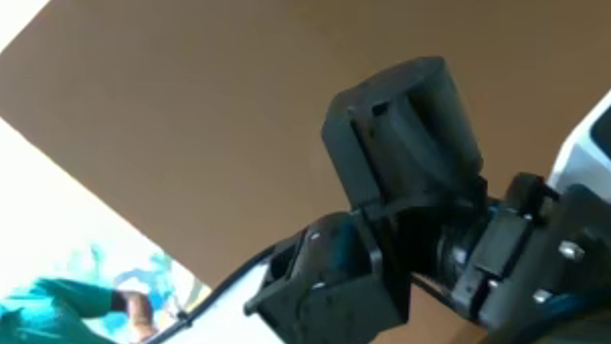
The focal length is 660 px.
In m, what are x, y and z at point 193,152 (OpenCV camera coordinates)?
(-0.152, -0.025, 0.969)

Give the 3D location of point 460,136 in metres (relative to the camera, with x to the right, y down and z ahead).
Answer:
(0.076, -0.017, 0.318)

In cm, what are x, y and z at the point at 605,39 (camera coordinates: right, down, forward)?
(46.3, -20.7, 97.3)

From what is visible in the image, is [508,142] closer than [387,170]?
No

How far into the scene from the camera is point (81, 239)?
2.51m

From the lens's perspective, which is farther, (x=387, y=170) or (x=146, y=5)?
(x=146, y=5)

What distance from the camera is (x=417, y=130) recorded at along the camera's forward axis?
307 mm

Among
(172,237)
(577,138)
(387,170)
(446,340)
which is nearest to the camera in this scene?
(577,138)

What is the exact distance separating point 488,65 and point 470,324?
0.42 metres

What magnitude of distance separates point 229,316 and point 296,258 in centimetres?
4.9

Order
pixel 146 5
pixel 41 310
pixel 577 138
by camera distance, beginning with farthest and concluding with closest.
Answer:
pixel 41 310
pixel 146 5
pixel 577 138

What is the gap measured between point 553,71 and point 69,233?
197.4cm

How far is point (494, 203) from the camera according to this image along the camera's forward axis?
1.064ft

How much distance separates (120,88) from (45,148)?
130mm

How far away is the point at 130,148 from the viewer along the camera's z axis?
962mm

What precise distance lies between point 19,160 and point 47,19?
1.64 metres

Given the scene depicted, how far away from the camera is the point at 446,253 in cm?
31.5

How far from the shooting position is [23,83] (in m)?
0.94

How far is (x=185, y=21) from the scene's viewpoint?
93.3cm

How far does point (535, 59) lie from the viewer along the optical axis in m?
0.97

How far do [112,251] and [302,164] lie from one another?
1718 mm

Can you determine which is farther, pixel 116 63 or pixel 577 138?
pixel 116 63

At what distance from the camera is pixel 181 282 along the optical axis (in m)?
2.57
